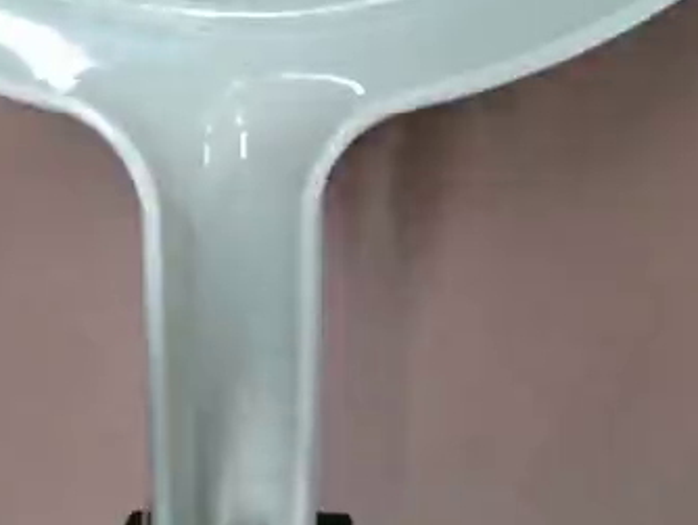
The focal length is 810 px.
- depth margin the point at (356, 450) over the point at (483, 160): 4 cm.
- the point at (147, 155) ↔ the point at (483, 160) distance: 14 cm.
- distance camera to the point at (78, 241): 27 cm.
